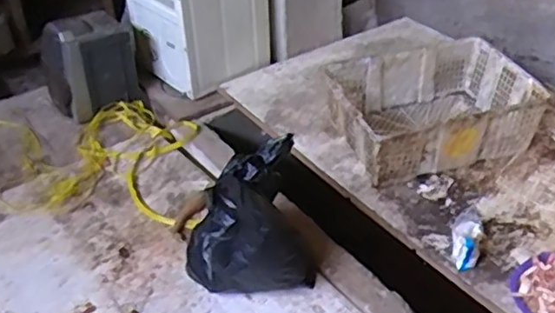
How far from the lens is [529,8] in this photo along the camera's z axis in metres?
1.785

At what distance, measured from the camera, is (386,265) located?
1.337m

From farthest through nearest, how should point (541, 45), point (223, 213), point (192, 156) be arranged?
point (541, 45)
point (192, 156)
point (223, 213)

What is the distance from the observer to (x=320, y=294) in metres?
1.254

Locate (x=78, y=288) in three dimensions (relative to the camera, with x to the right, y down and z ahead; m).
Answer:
(-0.397, 0.263, 1.292)

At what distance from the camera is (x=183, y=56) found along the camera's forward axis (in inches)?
70.76

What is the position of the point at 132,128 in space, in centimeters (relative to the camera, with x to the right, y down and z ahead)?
(-40.5, -7.9, 179.1)

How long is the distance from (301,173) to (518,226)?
483 millimetres

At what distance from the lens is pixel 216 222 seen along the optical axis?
3.916ft

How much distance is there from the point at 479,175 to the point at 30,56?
2.034 m

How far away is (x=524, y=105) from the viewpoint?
1.466 m

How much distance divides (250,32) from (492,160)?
0.768m

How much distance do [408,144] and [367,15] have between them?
3.372 feet

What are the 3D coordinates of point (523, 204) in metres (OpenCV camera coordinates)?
(0.552, 0.108, 1.407)

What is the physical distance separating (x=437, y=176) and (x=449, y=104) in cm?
34.1

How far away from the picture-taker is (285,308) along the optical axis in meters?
1.229

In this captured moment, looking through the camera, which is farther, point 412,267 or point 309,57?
point 309,57

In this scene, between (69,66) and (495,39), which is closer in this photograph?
(69,66)

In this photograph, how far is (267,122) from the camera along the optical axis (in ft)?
5.543

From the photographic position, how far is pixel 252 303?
1.246 m

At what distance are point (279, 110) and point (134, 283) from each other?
63.2cm

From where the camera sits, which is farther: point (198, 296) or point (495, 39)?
point (495, 39)

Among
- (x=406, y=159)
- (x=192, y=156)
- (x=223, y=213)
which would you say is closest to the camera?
(x=223, y=213)
